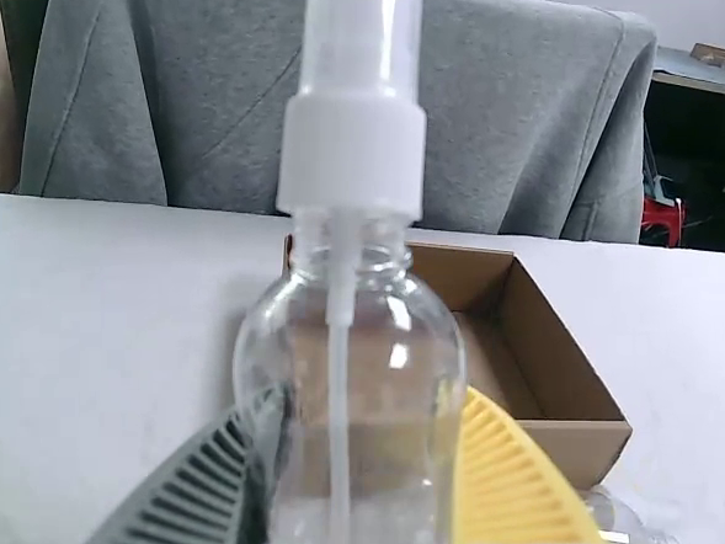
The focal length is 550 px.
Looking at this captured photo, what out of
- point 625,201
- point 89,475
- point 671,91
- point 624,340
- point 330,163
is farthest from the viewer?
point 671,91

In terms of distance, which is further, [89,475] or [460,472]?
[89,475]

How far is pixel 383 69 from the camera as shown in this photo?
10.9cm

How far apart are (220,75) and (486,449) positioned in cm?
40.9

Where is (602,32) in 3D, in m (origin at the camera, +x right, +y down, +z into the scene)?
(0.186, -0.186, 0.439)

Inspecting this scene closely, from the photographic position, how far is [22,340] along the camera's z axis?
31.7 cm

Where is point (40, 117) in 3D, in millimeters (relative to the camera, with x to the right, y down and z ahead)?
(-262, -125, 452)

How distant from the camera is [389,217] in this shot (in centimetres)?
11.2

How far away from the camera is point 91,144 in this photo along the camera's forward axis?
0.466m

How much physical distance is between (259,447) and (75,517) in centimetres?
17.0

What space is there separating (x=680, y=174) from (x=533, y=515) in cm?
197.6

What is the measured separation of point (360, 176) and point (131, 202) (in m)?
0.435

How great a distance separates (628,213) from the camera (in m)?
0.541

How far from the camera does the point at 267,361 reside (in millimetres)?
122

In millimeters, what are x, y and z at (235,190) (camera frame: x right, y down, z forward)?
(-118, -76, 514)

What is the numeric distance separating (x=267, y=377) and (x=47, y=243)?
343 mm

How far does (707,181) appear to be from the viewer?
1.787 metres

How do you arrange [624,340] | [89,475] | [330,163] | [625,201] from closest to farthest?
[330,163], [89,475], [624,340], [625,201]

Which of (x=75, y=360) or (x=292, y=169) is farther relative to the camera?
(x=75, y=360)

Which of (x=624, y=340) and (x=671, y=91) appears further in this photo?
(x=671, y=91)

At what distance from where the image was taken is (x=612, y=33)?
0.441 meters

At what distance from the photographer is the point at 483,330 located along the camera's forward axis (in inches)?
15.69
